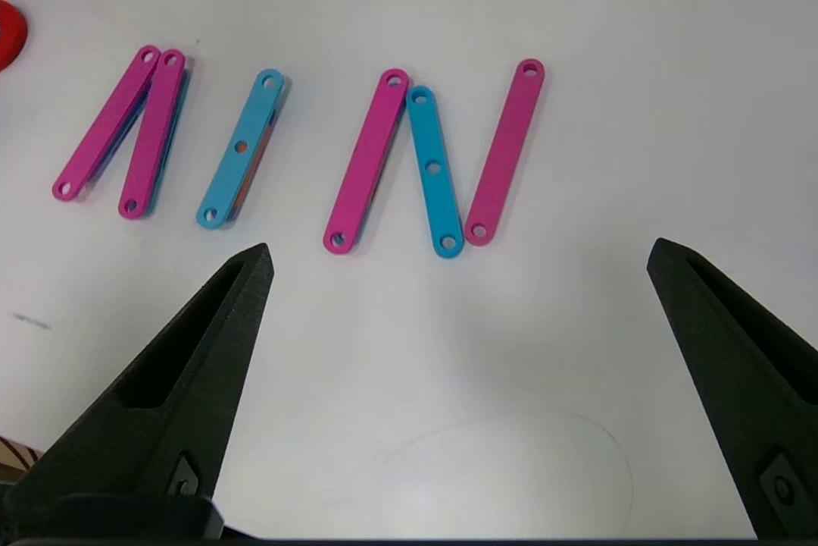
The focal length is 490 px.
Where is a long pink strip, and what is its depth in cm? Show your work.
Pixel: (131, 88)
Edge pixels: (60, 200), (156, 48)
Size in pixels = √((156 − 60)² + (200 − 48)²) = 180 px
Physical size ≈ 12.8 cm
Depth = focal length × physical size / size in pixels = 490 × 12.8 / 180 = 34.8 cm
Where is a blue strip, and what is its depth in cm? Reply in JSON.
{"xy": [420, 99], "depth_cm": 32.5}
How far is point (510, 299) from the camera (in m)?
0.29
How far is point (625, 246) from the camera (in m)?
0.28
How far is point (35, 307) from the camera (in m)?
0.34
